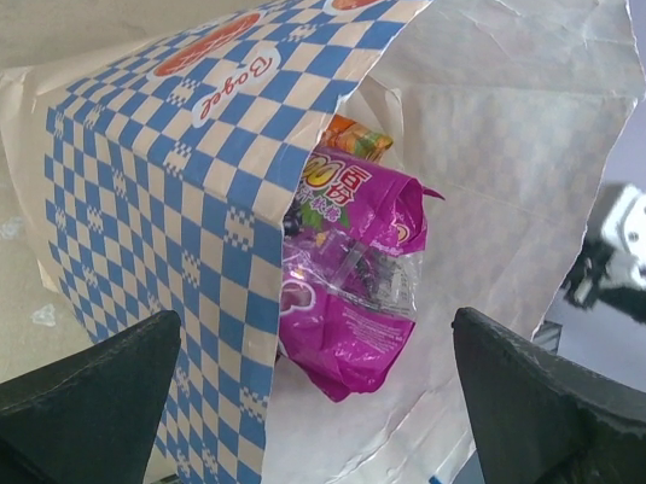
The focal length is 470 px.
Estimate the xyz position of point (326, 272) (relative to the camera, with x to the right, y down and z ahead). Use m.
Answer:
(0.003, 0.020, 0.312)

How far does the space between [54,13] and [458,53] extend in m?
0.266

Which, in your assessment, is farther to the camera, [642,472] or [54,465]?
[54,465]

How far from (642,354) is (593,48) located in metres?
0.720

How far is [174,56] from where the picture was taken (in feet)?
0.639

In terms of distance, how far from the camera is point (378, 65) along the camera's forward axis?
0.366 metres

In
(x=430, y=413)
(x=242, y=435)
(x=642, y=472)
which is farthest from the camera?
(x=430, y=413)

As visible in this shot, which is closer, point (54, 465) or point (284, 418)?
point (54, 465)

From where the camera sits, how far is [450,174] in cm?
35.6

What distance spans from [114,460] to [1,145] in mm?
288

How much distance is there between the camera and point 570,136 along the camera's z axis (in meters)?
0.261

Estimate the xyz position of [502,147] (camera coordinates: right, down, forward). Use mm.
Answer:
(119, -62, 306)

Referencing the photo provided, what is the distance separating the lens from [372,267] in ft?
1.013

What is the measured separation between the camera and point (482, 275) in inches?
12.24

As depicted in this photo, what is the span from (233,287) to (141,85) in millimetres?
100

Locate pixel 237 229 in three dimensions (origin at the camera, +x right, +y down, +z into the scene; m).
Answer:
(-0.024, -0.003, 0.133)

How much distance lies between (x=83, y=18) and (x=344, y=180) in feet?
0.699

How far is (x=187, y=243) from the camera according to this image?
6.02 inches

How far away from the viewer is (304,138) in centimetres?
12.3

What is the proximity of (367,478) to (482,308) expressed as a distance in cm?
13.1

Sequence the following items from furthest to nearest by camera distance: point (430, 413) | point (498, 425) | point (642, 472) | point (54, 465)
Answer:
point (430, 413) → point (498, 425) → point (54, 465) → point (642, 472)

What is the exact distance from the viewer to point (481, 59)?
288 millimetres

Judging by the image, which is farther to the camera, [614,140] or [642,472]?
[614,140]
